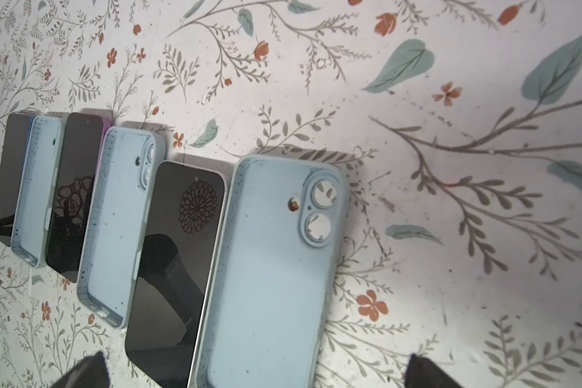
If the gripper must move toward the bare phone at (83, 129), should it shift right or left in the camera image?
Left.
Taking rightward in the camera view as positive, is the sideways position of the bare phone minus that of the gripper positive or negative?
Negative.
